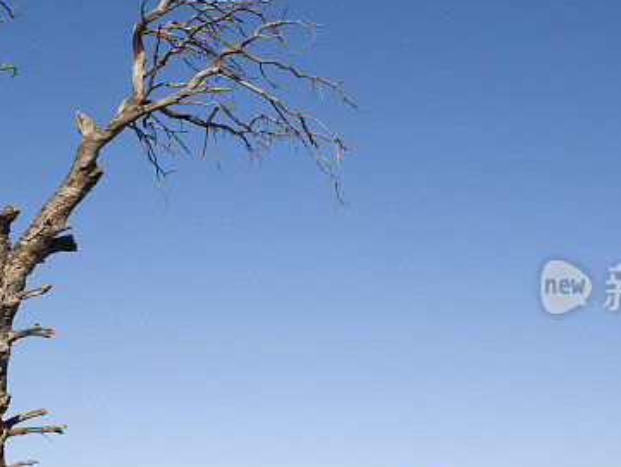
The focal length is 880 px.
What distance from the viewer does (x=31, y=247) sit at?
13.7 meters

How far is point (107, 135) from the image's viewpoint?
14.6 m

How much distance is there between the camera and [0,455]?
12.7 meters

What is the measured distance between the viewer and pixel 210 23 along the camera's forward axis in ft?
52.7

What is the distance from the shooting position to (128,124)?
15.0 metres

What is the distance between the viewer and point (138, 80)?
15.3 m

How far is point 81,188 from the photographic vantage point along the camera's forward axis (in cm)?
1411
